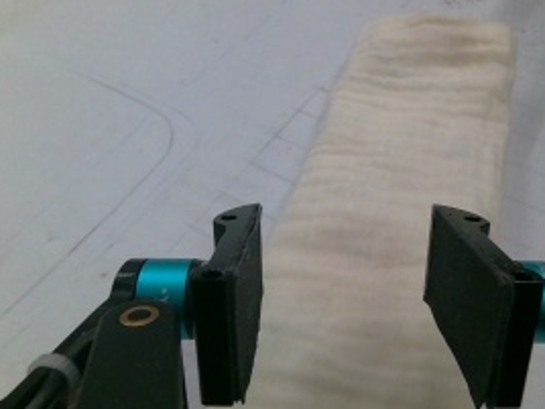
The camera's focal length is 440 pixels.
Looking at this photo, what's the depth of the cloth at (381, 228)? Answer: Approximately 16.8 centimeters
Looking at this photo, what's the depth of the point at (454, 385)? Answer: Approximately 13.1 centimeters
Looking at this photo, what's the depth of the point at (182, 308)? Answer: Approximately 7.8 centimeters
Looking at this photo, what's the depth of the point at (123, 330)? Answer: Approximately 6.6 centimeters
